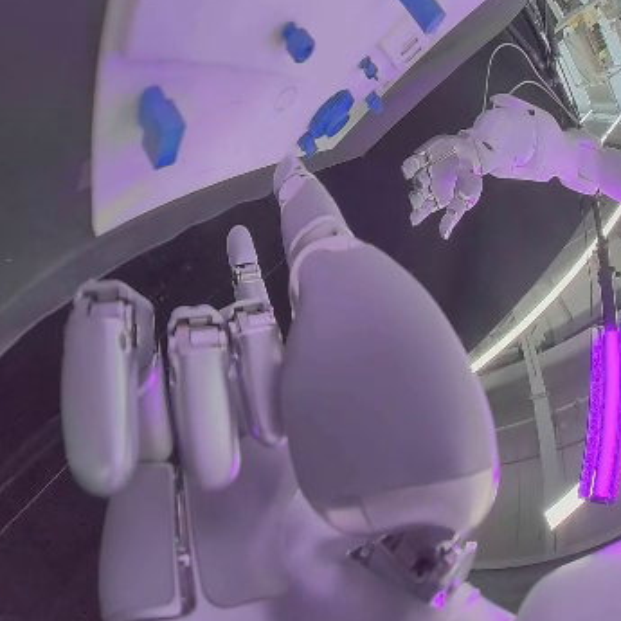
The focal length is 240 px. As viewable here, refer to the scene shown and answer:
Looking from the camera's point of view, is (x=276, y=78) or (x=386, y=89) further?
(x=386, y=89)

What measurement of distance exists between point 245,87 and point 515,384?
3.244 metres

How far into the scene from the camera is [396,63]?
0.225 m

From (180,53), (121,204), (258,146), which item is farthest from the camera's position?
(258,146)

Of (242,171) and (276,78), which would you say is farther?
(242,171)

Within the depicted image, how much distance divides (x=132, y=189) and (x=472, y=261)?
1.327m

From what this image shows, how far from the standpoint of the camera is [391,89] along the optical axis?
12.94 inches

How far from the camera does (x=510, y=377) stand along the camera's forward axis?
2.228 metres

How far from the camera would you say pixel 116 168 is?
9.7cm

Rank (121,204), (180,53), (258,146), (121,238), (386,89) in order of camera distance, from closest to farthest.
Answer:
(180,53) → (121,204) → (121,238) → (258,146) → (386,89)

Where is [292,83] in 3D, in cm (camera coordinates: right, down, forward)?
(-1.4, -13.9, 15.3)

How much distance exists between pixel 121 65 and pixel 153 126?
2.6 cm

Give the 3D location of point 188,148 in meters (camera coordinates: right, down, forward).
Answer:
(-0.083, -0.086, 0.135)

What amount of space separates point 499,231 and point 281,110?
130.4 cm

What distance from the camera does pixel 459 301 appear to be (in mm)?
1123

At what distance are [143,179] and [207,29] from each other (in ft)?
0.293

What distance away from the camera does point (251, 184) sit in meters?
0.293

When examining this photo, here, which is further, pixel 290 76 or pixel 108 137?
pixel 290 76

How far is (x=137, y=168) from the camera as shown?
4.40 inches

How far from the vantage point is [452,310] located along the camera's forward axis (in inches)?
44.80

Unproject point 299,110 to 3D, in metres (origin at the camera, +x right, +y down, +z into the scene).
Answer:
(-0.011, -0.155, 0.204)

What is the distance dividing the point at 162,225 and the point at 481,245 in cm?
131.6

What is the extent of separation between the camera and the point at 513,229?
993 mm
